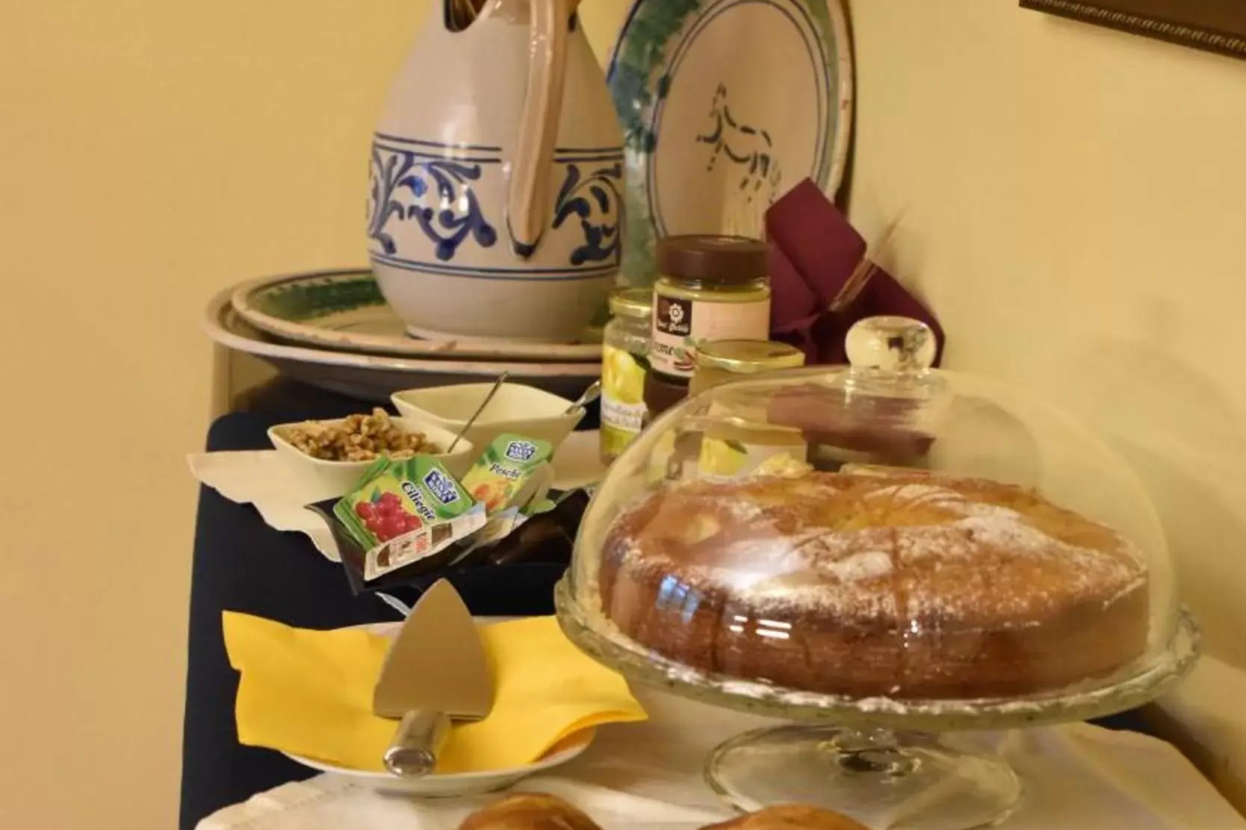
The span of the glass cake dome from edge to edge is 0.27 m.
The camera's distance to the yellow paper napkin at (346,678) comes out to 1.44 m.
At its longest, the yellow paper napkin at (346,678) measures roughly 0.18 m.
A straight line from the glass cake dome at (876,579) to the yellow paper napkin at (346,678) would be 0.27 m long.
